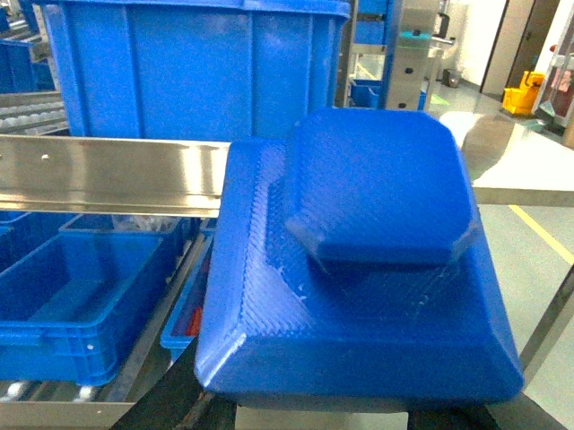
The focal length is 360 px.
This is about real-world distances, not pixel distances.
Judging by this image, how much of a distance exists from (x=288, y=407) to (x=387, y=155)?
0.163ft

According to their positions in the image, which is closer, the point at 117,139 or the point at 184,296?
the point at 117,139

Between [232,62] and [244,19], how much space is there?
1.80 inches

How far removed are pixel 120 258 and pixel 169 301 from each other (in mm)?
205

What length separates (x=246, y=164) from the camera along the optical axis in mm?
71

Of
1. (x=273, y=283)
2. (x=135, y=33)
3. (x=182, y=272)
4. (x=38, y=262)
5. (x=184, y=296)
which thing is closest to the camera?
(x=273, y=283)

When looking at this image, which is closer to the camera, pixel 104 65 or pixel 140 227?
pixel 104 65

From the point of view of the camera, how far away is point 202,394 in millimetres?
63

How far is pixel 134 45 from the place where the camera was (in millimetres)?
398

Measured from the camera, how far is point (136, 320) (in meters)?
0.893

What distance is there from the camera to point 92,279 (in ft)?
3.623

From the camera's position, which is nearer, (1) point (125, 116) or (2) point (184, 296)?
(1) point (125, 116)

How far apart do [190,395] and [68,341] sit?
0.803 metres

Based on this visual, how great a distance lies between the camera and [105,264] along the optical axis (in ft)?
3.556

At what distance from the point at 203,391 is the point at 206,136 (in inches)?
16.39

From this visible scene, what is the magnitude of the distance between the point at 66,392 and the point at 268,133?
28.62 inches

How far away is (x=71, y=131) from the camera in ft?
1.457

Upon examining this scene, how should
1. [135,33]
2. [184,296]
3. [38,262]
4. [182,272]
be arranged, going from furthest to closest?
[182,272] > [38,262] > [184,296] > [135,33]

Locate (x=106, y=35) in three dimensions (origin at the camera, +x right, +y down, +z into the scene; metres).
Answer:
(-0.205, -0.207, 0.393)

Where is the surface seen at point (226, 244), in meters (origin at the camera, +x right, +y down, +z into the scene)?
(-0.012, 0.003, 0.064)

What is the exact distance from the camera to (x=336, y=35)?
1.363ft

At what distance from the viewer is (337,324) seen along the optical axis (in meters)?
0.059

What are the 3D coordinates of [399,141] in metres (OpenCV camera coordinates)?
(0.018, -0.014, 0.063)
